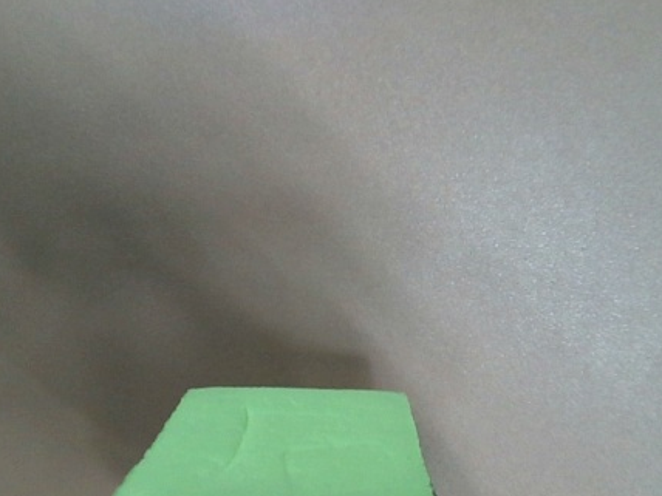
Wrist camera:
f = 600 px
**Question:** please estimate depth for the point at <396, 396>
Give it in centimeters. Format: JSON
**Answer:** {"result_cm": 15.7}

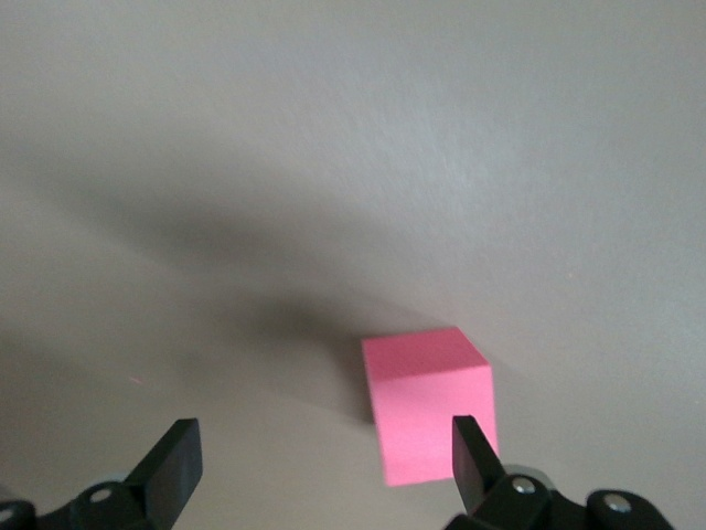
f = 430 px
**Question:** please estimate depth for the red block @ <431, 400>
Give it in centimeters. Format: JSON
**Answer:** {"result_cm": 20.9}

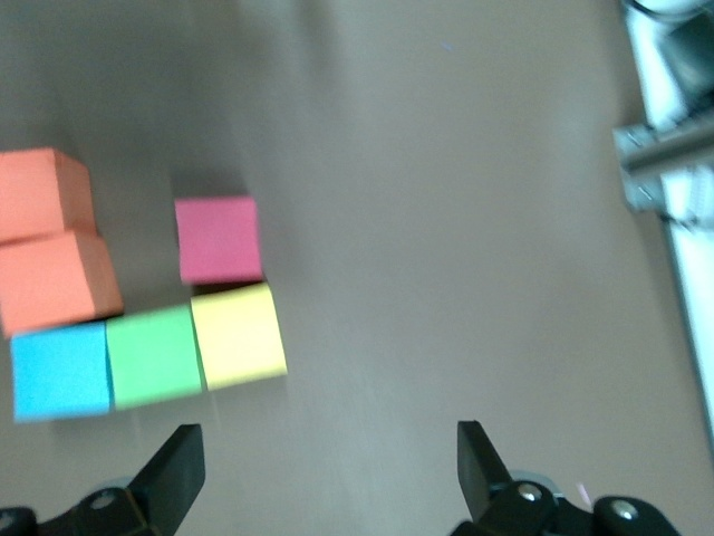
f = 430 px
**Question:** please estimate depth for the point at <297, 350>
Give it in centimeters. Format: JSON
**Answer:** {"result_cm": 38.8}

